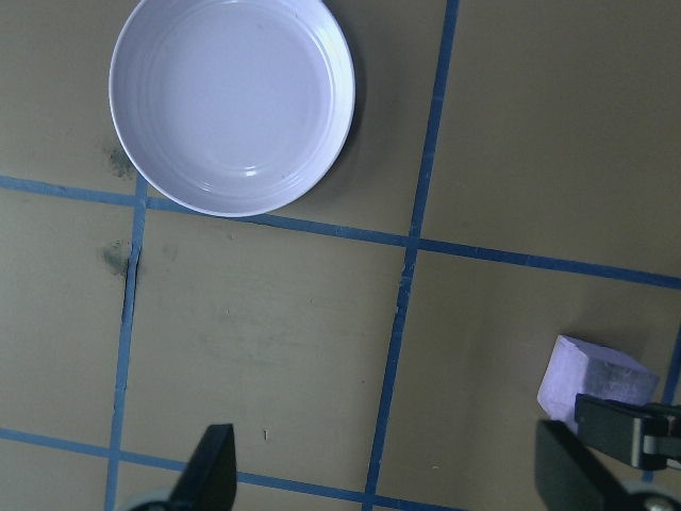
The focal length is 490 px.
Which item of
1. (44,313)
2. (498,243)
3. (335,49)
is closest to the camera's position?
(335,49)

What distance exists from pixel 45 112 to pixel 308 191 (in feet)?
0.796

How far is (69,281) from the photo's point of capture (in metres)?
0.447

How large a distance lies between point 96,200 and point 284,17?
0.229 meters

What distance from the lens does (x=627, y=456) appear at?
28.2 centimetres

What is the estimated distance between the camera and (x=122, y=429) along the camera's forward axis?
460mm

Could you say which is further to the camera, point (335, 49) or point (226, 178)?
point (226, 178)

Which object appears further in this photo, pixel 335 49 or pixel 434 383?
pixel 434 383

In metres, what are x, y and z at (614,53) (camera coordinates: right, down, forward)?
(0.218, -0.162, 0.399)

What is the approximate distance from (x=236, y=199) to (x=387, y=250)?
0.445 ft

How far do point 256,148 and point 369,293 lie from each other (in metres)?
0.158

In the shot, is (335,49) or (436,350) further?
(436,350)

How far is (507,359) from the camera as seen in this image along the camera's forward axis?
0.431 meters

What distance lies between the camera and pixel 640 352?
42.3cm

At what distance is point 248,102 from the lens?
16.40 inches

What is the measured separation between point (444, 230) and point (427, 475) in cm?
22.3

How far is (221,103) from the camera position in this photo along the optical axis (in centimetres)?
41.8

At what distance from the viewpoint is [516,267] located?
1.383 feet

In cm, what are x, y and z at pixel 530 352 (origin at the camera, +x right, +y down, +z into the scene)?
(16.0, 8.8, 42.9)

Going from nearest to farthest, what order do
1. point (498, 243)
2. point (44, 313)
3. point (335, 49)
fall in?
point (335, 49) → point (498, 243) → point (44, 313)

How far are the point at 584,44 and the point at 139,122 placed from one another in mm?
372

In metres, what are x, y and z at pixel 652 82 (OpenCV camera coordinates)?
(0.250, -0.139, 0.399)

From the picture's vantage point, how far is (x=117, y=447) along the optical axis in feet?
1.515
